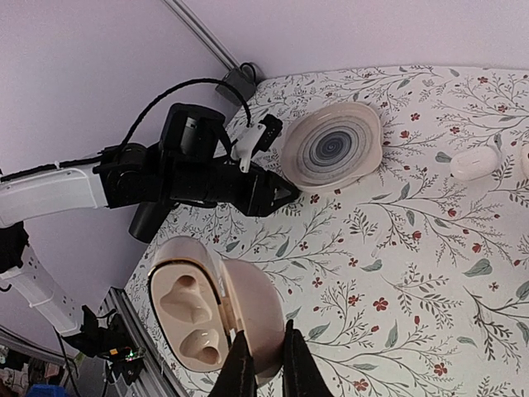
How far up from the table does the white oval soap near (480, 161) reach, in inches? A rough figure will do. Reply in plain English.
It stands 1 inch high.

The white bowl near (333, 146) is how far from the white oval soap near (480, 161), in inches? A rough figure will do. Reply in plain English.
About 9 inches.

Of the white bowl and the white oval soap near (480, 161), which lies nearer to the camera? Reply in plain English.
the white oval soap

